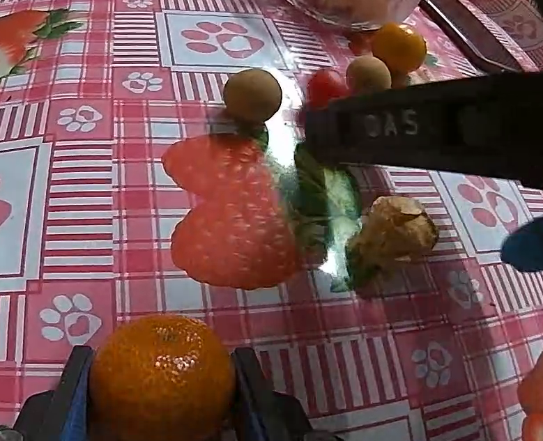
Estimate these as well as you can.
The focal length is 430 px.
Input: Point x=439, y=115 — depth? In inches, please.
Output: 3.3 inches
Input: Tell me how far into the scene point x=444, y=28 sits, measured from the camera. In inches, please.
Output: 13.9 inches
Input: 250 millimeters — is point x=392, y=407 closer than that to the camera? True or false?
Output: true
